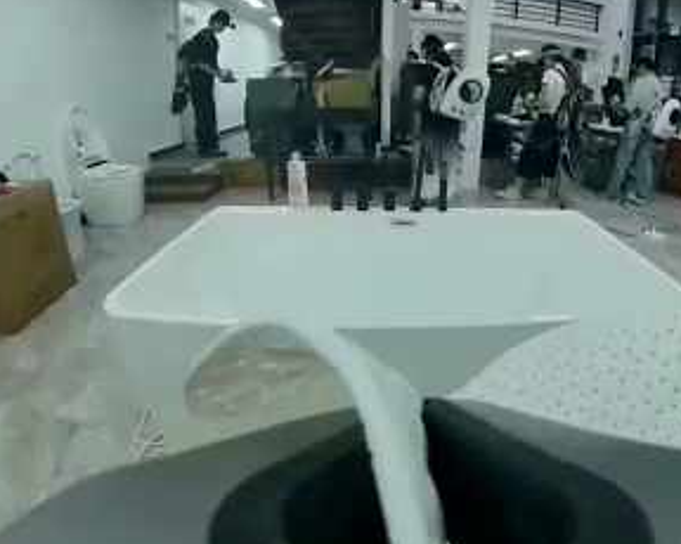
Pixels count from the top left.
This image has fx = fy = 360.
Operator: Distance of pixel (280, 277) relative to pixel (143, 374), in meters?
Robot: 0.56
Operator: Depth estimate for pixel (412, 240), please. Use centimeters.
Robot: 121
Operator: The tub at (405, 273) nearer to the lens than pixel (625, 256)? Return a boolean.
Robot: false
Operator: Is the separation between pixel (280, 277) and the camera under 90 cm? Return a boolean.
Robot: false
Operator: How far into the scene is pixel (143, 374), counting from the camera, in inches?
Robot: 36
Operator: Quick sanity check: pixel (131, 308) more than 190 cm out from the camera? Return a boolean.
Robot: false
